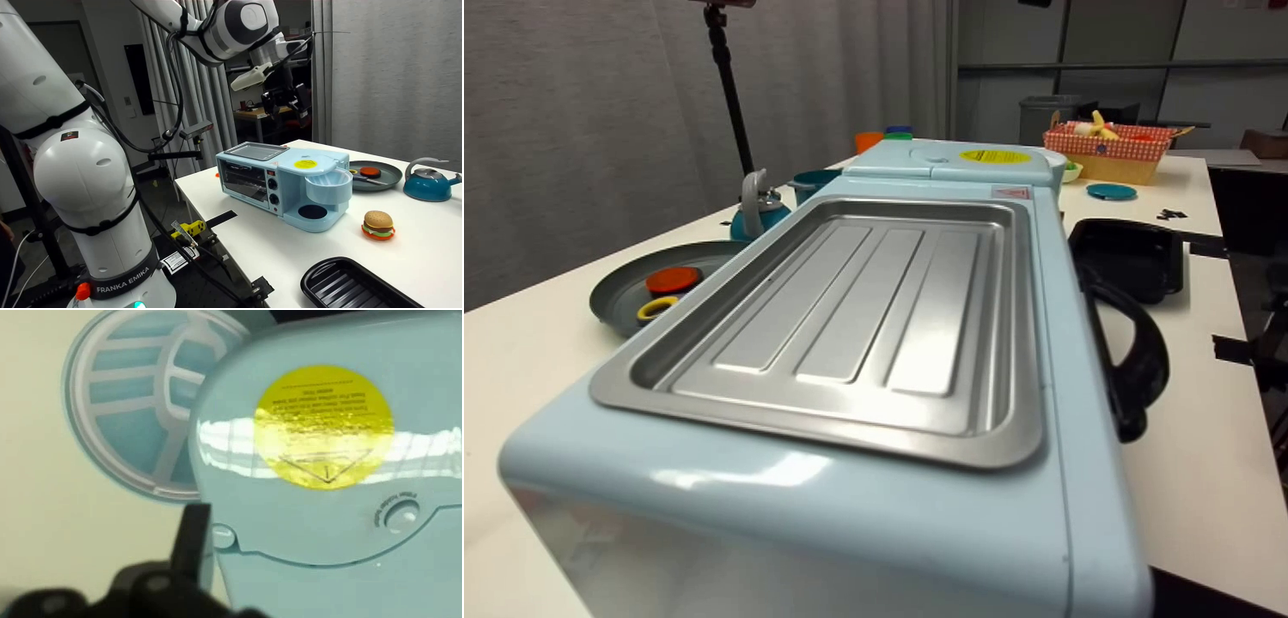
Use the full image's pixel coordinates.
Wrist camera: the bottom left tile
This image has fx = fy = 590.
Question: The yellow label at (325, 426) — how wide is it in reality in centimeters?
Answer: 6.5

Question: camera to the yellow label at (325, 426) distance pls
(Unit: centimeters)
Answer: 27.7

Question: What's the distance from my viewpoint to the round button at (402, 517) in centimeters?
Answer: 29.2

